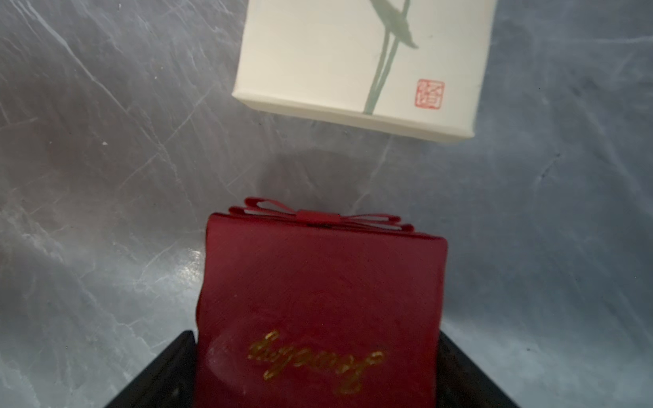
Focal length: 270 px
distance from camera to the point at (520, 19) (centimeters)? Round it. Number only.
12
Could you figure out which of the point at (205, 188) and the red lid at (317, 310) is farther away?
point at (205, 188)
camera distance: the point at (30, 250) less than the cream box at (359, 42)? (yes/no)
no
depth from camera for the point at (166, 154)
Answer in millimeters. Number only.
141
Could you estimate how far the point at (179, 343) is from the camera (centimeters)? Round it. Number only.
8
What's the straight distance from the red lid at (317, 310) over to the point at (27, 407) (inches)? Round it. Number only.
9
